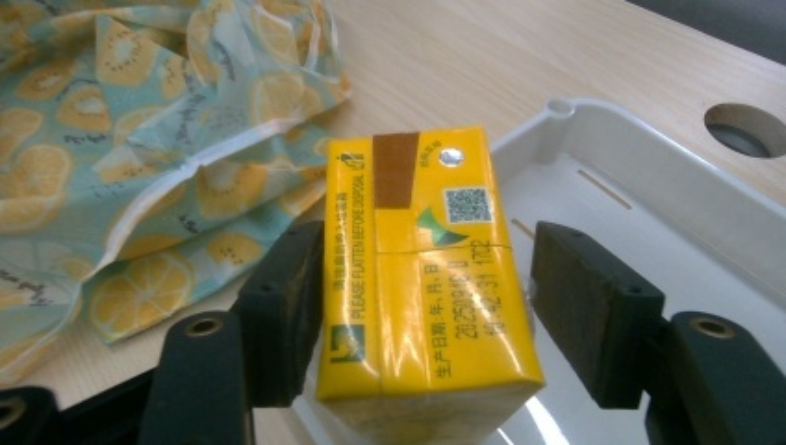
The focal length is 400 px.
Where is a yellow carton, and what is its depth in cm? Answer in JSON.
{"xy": [429, 368], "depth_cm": 7.2}
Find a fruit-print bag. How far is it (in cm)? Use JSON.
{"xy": [162, 93], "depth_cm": 23.9}
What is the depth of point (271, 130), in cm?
19.1
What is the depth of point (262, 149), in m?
0.190
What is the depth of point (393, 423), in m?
0.076
